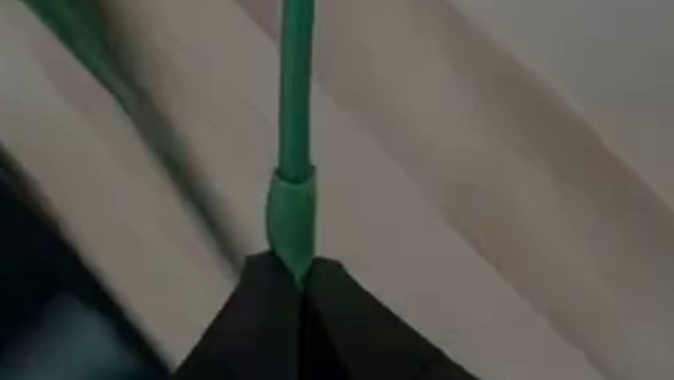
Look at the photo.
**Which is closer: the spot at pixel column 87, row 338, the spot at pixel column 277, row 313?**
Comparing how far the spot at pixel column 87, row 338 and the spot at pixel column 277, row 313 are from the camera, the nearer is the spot at pixel column 277, row 313.

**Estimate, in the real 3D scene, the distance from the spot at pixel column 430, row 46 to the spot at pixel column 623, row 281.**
A straight line from the spot at pixel column 430, row 46 to the spot at pixel column 623, row 281 would be 8.7 centimeters long.

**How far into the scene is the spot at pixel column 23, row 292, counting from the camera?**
From the lens, the spot at pixel column 23, row 292 is about 35.4 centimeters away.

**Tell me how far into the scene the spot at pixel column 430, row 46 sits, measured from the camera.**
The camera sees the spot at pixel column 430, row 46 at a depth of 22.8 centimeters.

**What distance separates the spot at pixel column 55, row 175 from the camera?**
The range from the camera to the spot at pixel column 55, row 175 is 33.2 centimeters.

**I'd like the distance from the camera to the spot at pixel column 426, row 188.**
The z-distance from the camera to the spot at pixel column 426, row 188 is 24.4 centimeters.

